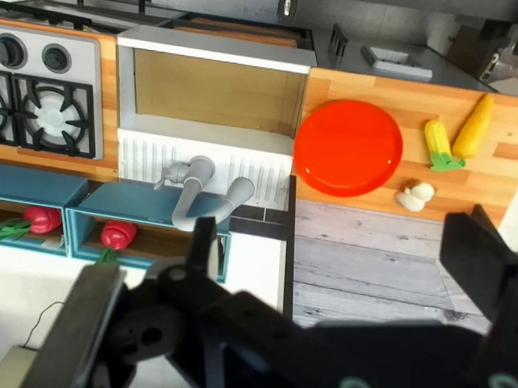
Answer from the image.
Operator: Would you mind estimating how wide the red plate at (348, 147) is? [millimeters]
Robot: About 179 mm, judging by the image.
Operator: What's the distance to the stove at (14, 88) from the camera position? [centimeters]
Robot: 73 cm.
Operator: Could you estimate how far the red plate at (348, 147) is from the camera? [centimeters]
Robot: Close to 71 cm.
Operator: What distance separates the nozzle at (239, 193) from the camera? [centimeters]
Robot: Around 71 cm.
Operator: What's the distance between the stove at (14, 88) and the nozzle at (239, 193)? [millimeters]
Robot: Approximately 434 mm.
